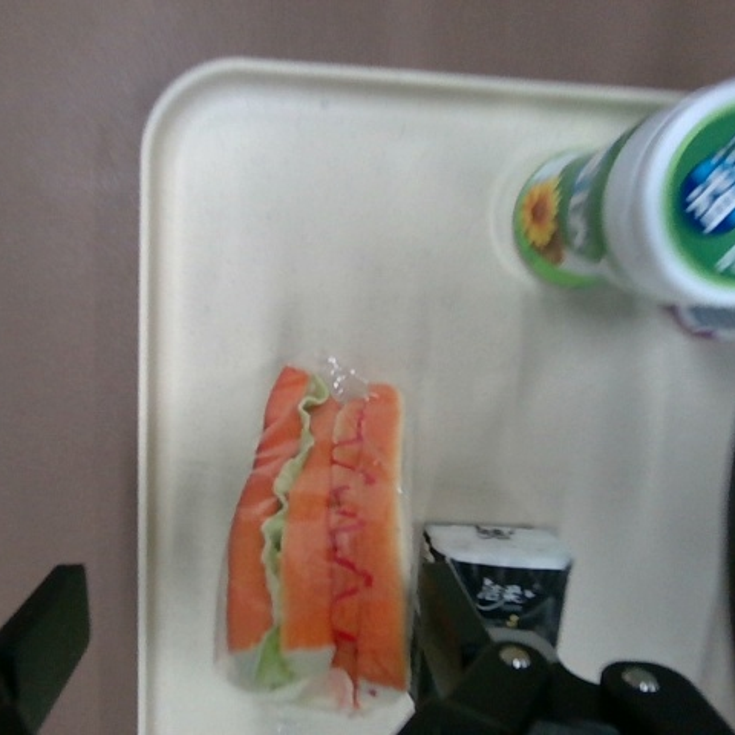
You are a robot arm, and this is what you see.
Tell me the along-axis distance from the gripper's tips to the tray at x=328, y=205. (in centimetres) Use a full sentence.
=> Projected onto the approach axis, the distance from the fingertips to the tray at x=328, y=205 comes to 8 cm.
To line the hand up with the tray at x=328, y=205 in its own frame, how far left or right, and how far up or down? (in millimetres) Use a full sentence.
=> In the gripper's frame, pointing the fingers straight at the tray at x=328, y=205 calls for a shift of 21 mm right and 105 mm up.
